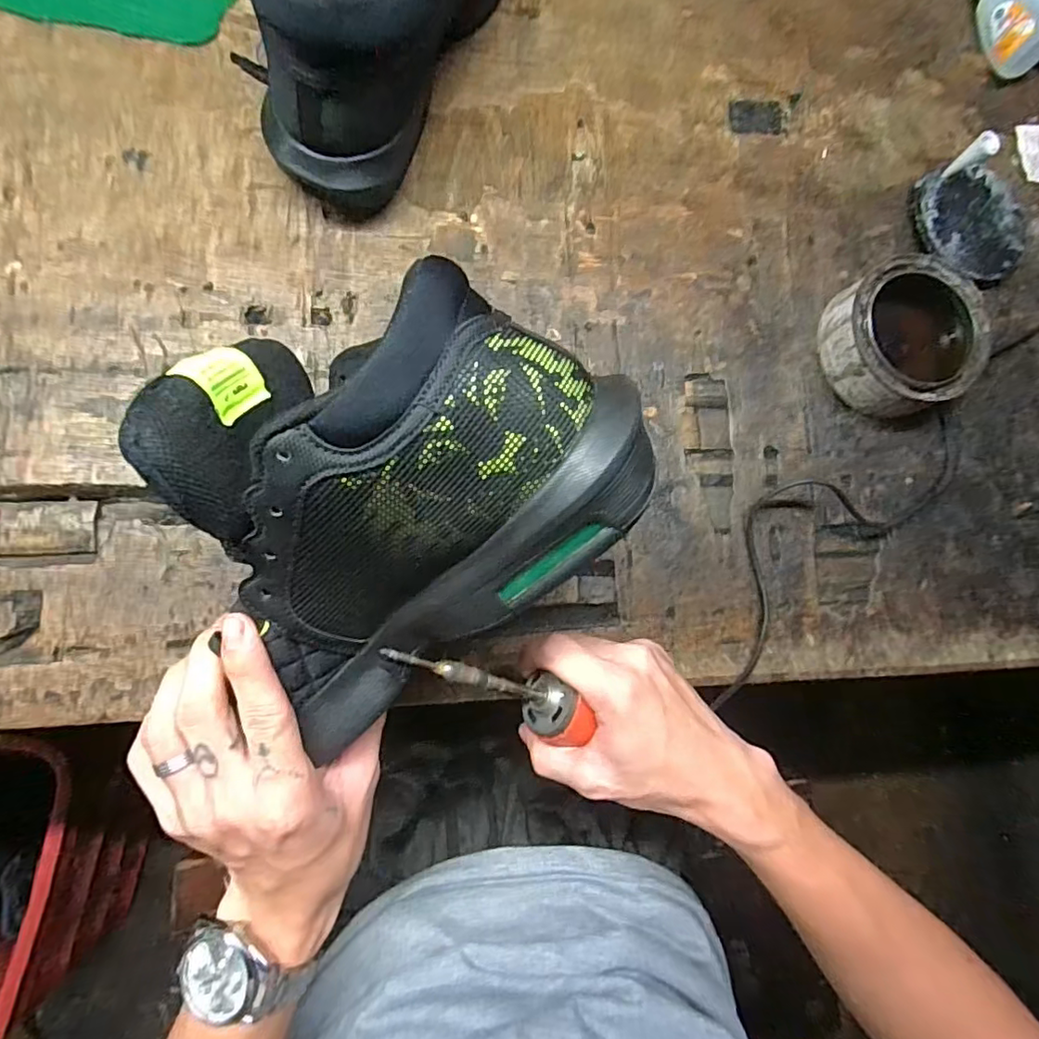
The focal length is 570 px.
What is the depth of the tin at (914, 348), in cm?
41.5
